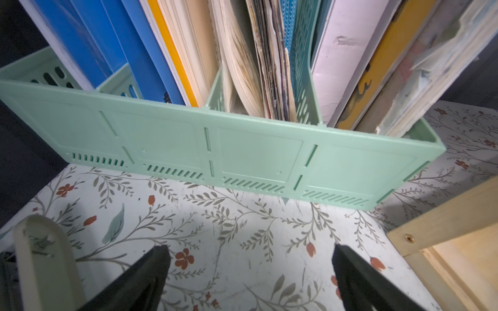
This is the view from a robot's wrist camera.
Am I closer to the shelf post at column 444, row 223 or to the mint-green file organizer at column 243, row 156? the mint-green file organizer
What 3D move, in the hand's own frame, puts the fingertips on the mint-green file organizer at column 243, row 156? left by 0.5 cm / up by 2.3 cm / forward by 6.5 cm
